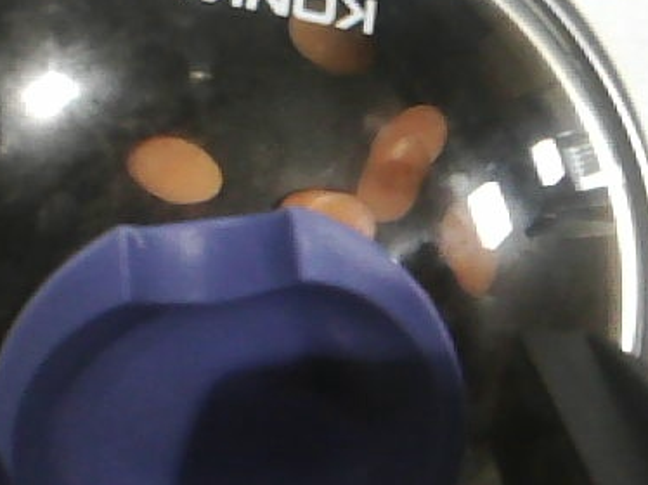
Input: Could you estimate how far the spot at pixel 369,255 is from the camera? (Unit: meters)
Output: 0.097 m, roughly.
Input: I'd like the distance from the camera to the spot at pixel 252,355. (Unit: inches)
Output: Maybe 3.7 in.
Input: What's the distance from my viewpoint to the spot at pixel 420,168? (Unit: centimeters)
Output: Approximately 23.0 cm.
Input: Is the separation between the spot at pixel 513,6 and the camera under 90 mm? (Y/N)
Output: N
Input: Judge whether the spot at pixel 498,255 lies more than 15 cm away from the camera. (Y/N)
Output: Y
